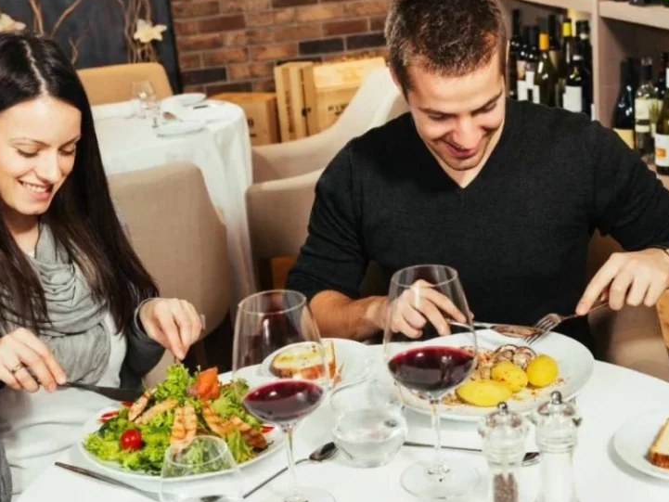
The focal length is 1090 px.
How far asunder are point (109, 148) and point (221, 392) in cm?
244

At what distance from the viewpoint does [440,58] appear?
1.64 metres

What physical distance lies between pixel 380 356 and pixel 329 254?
428 mm

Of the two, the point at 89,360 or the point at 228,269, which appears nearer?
the point at 89,360

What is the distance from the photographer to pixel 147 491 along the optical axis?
1284 millimetres

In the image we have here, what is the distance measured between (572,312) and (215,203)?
84.2 inches

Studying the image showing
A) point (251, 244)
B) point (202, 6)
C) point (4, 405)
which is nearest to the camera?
point (4, 405)

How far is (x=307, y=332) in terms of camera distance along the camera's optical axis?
1.17 metres

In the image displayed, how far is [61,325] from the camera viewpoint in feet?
5.74

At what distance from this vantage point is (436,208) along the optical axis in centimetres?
185

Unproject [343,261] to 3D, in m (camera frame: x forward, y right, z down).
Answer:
(1.94, 0.02, 0.02)

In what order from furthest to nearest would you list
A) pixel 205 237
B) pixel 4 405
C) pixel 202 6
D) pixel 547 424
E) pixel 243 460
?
pixel 202 6 > pixel 205 237 > pixel 4 405 > pixel 243 460 > pixel 547 424

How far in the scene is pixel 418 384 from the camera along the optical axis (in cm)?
118

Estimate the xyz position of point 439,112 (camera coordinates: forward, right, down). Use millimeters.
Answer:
(1662, 160, -211)

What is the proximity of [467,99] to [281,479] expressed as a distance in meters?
0.67

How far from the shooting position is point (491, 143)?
1.85 meters

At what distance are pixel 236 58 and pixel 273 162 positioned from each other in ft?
4.98

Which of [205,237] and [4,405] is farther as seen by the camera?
[205,237]

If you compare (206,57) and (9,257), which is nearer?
(9,257)

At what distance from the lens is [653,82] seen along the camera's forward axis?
3001 mm

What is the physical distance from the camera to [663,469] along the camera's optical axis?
3.91 feet

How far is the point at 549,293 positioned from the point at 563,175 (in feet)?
0.66

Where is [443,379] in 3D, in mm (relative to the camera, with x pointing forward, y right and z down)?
(1171, 117, 138)
